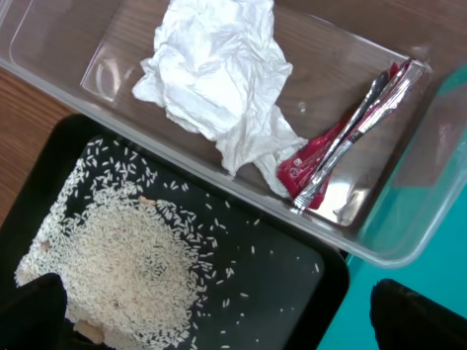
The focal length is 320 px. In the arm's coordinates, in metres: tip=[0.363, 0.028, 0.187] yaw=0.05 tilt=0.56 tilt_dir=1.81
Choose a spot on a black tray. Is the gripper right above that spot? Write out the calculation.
Black tray: at (290, 329)
Spot straight below the gripper: (243, 238)
Error right in the picture ≈ 0.041 m
Error up in the picture ≈ -0.077 m
Picture right, in the arm's axes = (cos(yaw), sin(yaw)) = (cos(0.05), sin(0.05)) = (0.999, 0.050)
Picture up, in the arm's axes = (-sin(yaw), cos(yaw)) = (-0.050, 0.999)
Move = error right × picture right + error up × picture up = 0.041 × (0.999, 0.050) + (-0.077) × (-0.050, 0.999) = (0.045, -0.075) m
Target = tip + move = (0.363, 0.028) + (0.045, -0.075) = (0.408, -0.047) m
Distance to move = √(0.045² + (-0.075)²) = 0.087 m
Lined up (within 0.02 m)? 0.087 ≥ 0.02, so no
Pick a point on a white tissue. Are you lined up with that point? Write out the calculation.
White tissue: at (217, 69)
Spot straight below the gripper: (243, 238)
Error right in the picture ≈ -0.021 m
Error up in the picture ≈ 0.141 m
Picture right, in the arm's axes = (cos(yaw), sin(yaw)) = (cos(0.05), sin(0.05)) = (0.999, 0.050)
Picture up, in the arm's axes = (-sin(yaw), cos(yaw)) = (-0.050, 0.999)
Move = error right × picture right + error up × picture up = -0.021 × (0.999, 0.050) + 0.141 × (-0.050, 0.999) = (-0.028, 0.140) m
Target = tip + move = (0.363, 0.028) + (-0.028, 0.140) = (0.335, 0.168) m
Distance to move = √((-0.028)² + 0.140²) = 0.143 m
Lined up (within 0.02 m)? 0.143 ≥ 0.02, so no
